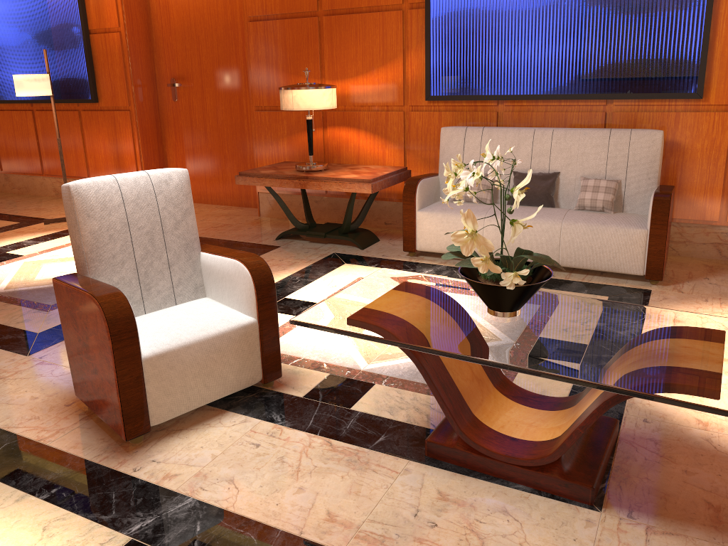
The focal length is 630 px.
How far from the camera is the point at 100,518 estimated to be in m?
2.03

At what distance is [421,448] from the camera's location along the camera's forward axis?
92.6 inches

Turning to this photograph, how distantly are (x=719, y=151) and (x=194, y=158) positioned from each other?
16.6 ft

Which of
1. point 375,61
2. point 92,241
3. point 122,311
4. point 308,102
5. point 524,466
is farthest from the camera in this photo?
point 375,61

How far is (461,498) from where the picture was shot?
6.79 ft

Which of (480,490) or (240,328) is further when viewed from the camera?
(240,328)

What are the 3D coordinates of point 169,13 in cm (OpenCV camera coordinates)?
(-204, -246, 662)

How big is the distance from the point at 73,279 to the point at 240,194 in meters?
4.29

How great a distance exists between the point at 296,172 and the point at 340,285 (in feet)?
4.23

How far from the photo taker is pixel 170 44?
6.72 meters

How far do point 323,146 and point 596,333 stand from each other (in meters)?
3.99

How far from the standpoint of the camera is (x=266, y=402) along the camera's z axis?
2.72m

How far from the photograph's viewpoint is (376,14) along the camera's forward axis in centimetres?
519

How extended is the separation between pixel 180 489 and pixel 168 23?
5713mm

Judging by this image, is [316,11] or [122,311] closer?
[122,311]

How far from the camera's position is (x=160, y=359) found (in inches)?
95.1

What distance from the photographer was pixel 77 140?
23.7ft

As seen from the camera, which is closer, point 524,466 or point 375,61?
point 524,466

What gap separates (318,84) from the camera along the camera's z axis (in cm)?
486

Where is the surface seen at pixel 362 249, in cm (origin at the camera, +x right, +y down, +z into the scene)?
(-1, 1, 503)

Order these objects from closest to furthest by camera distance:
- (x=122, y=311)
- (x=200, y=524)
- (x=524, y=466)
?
(x=200, y=524) < (x=524, y=466) < (x=122, y=311)

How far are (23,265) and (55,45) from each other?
3.22 meters

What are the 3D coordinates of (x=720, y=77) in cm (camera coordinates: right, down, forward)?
(237, -114, 420)
